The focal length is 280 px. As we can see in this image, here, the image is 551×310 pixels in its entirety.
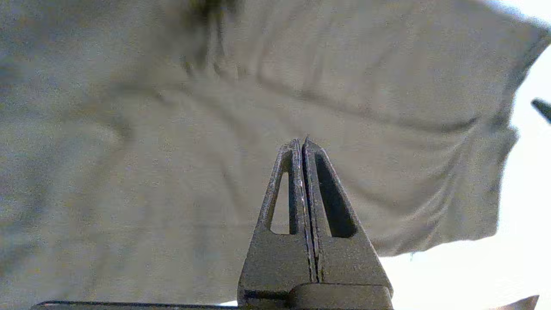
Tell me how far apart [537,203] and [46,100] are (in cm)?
77.1

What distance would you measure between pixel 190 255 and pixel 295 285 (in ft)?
0.605

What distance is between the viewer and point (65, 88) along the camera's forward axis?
6.78 inches

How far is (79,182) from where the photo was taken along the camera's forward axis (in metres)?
0.180

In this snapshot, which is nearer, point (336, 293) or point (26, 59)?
point (336, 293)

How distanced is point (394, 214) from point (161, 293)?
0.274 metres

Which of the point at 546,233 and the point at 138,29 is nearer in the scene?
the point at 138,29

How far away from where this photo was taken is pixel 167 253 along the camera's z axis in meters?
0.217

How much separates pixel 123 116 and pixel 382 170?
27.5 cm

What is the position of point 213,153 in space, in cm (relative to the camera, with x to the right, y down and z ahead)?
(-5.0, -0.5, 23.3)

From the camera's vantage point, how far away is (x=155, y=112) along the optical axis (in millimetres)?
203

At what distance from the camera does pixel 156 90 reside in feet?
0.660

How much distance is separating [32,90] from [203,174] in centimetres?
11.9

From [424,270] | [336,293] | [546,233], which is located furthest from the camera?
[546,233]

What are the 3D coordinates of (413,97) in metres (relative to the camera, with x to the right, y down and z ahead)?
(0.168, -0.075, 0.335)

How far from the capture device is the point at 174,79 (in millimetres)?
206

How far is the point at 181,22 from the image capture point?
0.665 ft

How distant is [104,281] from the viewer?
0.194 meters

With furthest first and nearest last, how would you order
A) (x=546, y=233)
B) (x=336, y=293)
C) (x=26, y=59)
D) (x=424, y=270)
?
1. (x=546, y=233)
2. (x=424, y=270)
3. (x=26, y=59)
4. (x=336, y=293)

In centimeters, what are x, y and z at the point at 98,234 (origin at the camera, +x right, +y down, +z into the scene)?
(-11.8, 5.0, 18.9)

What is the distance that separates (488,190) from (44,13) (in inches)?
22.40

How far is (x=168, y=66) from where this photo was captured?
0.202 m
